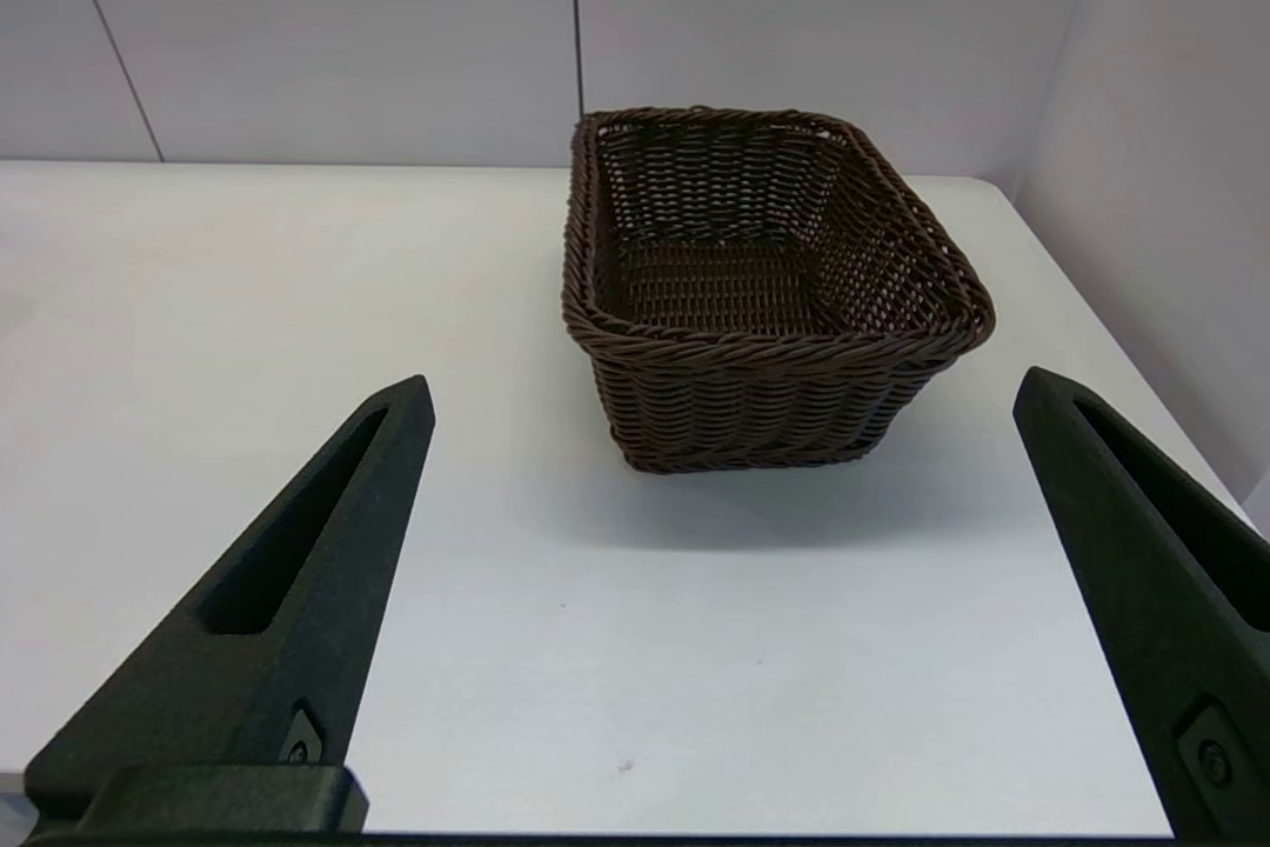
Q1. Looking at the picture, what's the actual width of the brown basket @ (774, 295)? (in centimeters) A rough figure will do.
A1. about 19 cm

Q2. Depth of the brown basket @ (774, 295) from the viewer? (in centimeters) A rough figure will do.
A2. about 52 cm

